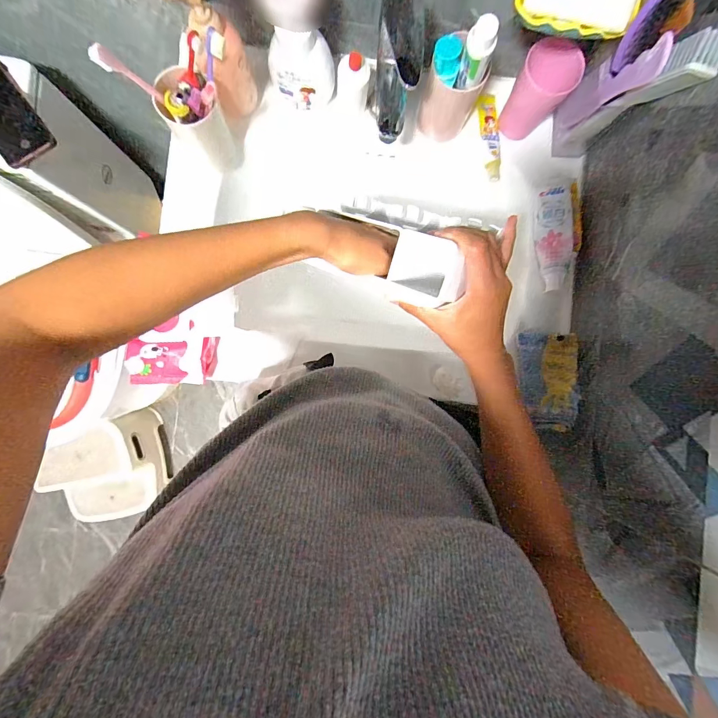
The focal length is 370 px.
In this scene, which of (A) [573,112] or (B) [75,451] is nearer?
(A) [573,112]

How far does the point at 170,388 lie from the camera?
1230 mm

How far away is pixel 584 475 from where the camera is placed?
46.0 cm

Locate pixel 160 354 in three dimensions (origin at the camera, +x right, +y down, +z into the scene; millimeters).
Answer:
(-251, -6, 464)

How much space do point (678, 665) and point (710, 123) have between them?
49.8cm

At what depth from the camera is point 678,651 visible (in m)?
0.33

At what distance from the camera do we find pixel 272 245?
0.29 metres

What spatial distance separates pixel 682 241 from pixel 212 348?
0.55 m

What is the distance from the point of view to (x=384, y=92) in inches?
16.92

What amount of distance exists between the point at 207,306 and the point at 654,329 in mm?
527

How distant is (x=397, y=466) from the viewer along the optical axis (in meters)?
0.29

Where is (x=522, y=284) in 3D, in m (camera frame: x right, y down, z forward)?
(0.237, -0.107, 0.531)

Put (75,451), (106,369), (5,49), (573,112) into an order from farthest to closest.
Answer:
1. (75,451)
2. (106,369)
3. (5,49)
4. (573,112)

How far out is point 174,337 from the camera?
1.539 ft

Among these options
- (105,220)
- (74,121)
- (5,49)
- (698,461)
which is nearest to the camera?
(698,461)

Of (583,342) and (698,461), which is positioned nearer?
(698,461)

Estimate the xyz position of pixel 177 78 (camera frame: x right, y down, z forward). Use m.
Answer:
(-0.204, -0.316, 0.414)

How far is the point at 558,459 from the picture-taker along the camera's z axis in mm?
502

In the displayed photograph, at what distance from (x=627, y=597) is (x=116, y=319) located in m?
0.53

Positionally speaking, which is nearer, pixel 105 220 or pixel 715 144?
pixel 715 144

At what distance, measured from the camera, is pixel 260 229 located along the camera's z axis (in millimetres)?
285

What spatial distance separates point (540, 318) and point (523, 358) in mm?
62

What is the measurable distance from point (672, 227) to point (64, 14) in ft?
2.62
